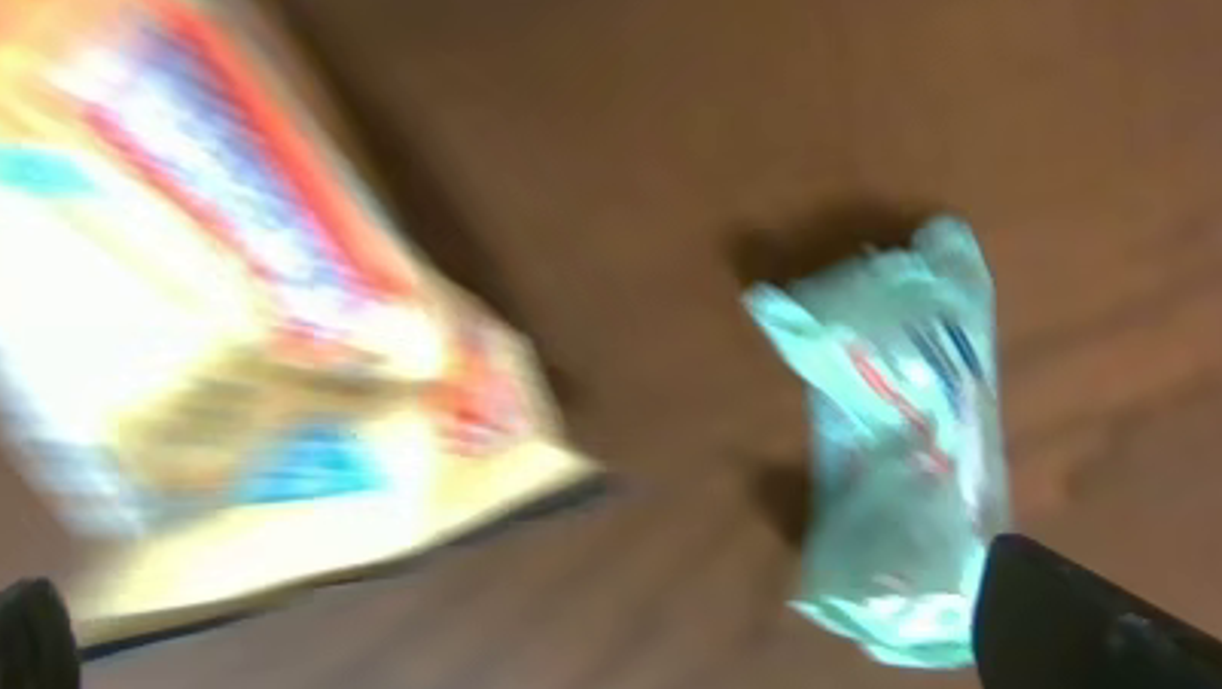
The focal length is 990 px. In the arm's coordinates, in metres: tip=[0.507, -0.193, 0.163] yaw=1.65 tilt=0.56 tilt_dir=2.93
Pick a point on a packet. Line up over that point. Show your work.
Packet: at (885, 324)
Going straight down, the gripper lands at: (400, 498)
Offset right in the image ~ 0.130 m
Offset up in the image ~ 0.043 m
Image right, in the arm's axes = (cos(yaw), sin(yaw)) = (cos(1.65), sin(1.65)) = (-0.079, 0.997)
Image up, in the arm's axes = (-sin(yaw), cos(yaw)) = (-0.997, -0.079)
Move = offset right * image right + offset up * image up = 0.130 * (-0.079, 0.997) + 0.043 * (-0.997, -0.079) = (-0.053, 0.126) m
Target = tip + move = (0.507, -0.193) + (-0.053, 0.126) = (0.454, -0.067) m
Distance to move = sqrt((-0.053)**2 + 0.126**2) = 0.137 m
Already lined up (within 0.02 m)? 0.137 >= 0.02, so no
